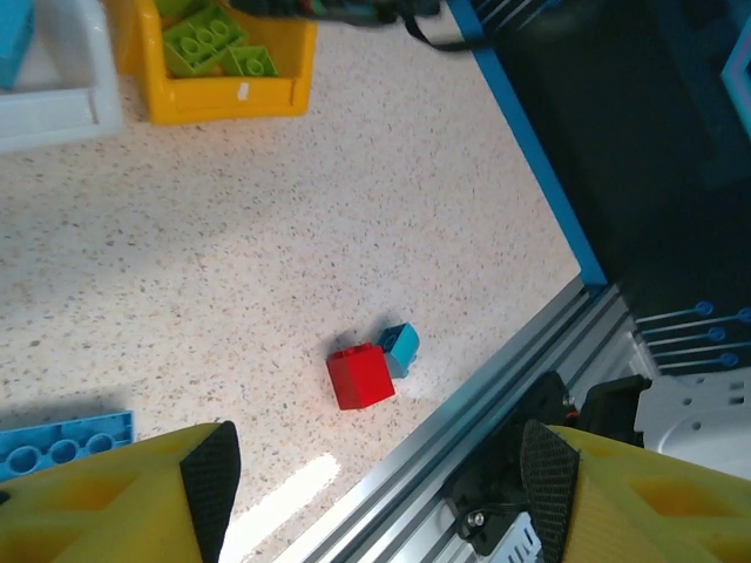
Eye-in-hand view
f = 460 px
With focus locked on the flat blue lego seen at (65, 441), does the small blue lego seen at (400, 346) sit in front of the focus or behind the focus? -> behind the focus
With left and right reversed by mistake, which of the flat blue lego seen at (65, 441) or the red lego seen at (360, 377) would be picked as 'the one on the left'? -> the red lego
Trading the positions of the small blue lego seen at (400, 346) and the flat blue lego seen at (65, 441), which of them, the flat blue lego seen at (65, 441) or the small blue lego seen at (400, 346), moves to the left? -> the small blue lego
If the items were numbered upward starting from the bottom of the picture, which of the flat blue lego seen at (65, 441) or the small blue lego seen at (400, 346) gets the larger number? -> the small blue lego
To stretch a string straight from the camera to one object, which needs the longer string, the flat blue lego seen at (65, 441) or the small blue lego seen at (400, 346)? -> the small blue lego
